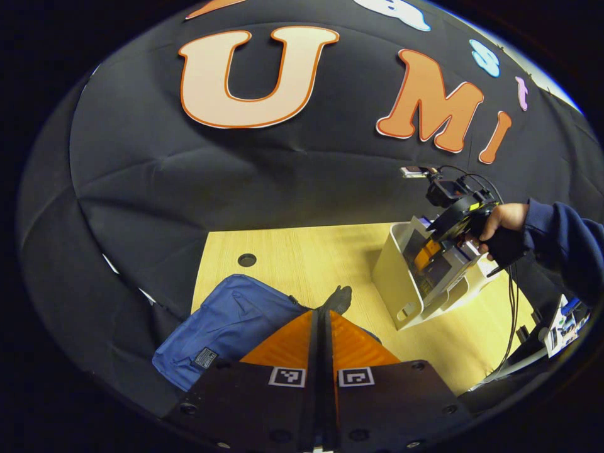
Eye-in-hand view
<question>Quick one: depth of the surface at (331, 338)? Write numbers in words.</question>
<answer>Nine centimetres.</answer>
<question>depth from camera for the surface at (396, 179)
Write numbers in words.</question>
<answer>Fifty-three centimetres.</answer>
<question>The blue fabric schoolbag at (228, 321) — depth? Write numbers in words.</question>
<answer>Thirty centimetres.</answer>
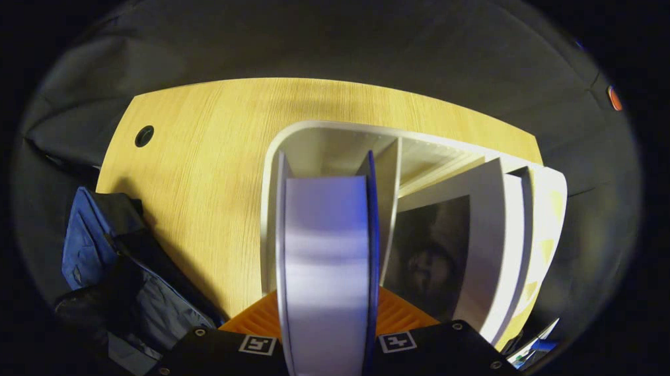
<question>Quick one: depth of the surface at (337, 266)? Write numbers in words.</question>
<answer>Eight centimetres.</answer>
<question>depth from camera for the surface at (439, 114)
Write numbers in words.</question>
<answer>Thirty-five centimetres.</answer>
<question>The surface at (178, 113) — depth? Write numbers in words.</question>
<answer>Thirty centimetres.</answer>
